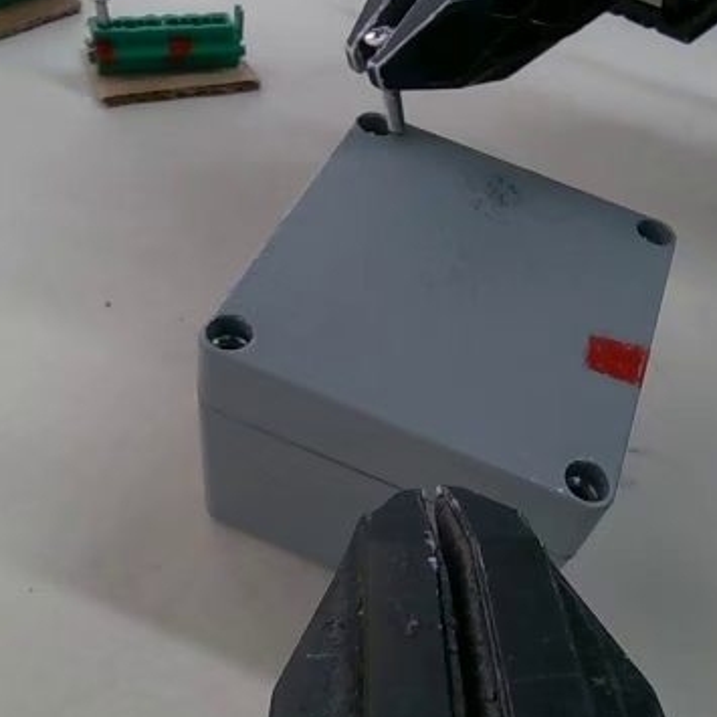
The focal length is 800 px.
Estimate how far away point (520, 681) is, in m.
0.062
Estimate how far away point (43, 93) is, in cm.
24.3
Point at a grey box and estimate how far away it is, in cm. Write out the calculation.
Position in the image: (443, 322)
Edges: (234, 293), (628, 445)
Apparent span = √((628 - 234)² + (445 - 293)²) = 422 px
True span ≈ 7.0 cm
Depth = focal length × true span / apparent span = 800 × 7.0 / 422 = 13.3 cm
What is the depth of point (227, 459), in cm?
14.8
